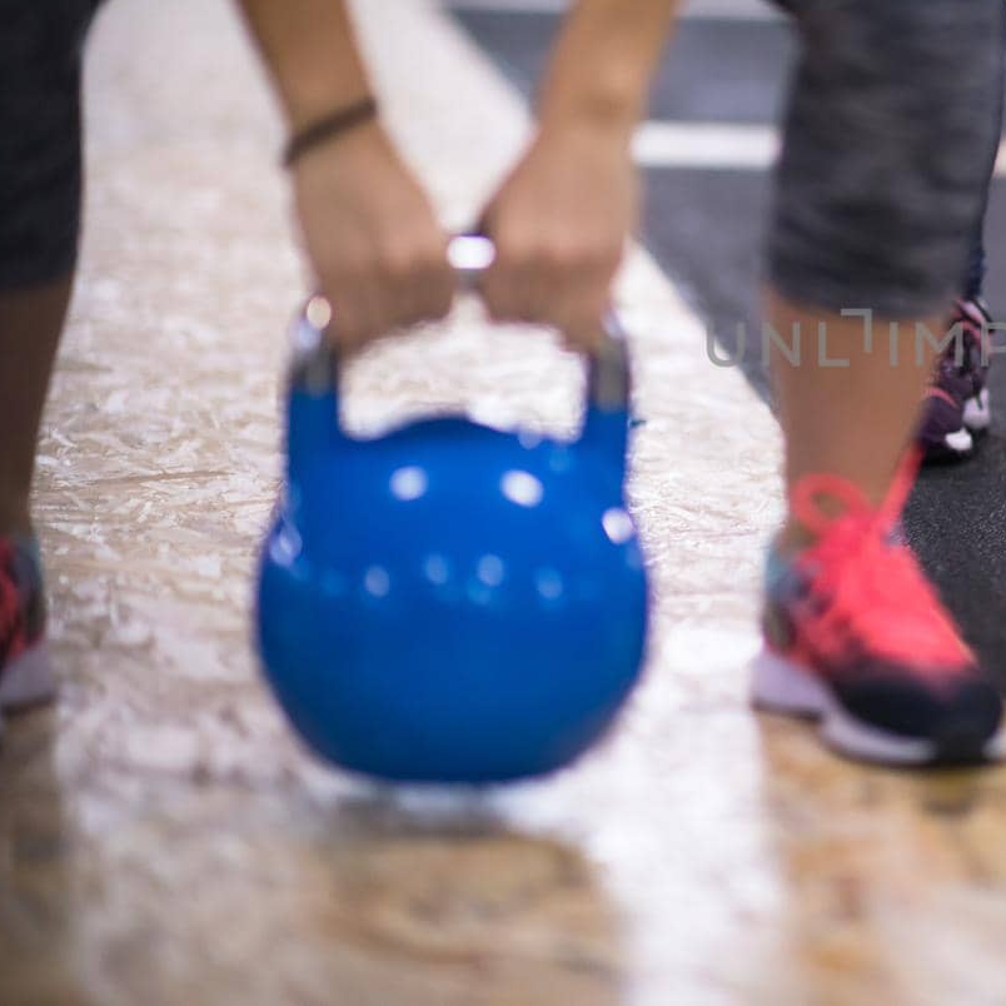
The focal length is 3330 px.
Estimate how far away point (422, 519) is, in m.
1.854
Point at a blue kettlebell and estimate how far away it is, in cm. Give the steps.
Location: (449, 581)
Edges: (449, 248), (458, 781)
Span in the image = √((458 - 449)² + (781 - 248)²) = 533 px
Real span ≈ 29.8 cm
Distance from the camera = focal length · real span / span in the image = 3330 · 29.8 / 533 = 186.2 cm
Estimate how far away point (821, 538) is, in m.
2.062
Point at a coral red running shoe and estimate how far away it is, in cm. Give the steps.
Location: (870, 641)
Edges: (798, 484), (939, 761)
Span in the image = √((939 - 798)² + (761 - 484)²) = 311 px
Real span ≈ 18.9 cm
Distance from the camera = focal length · real span / span in the image = 3330 · 18.9 / 311 = 202.4 cm
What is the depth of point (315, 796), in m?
1.936
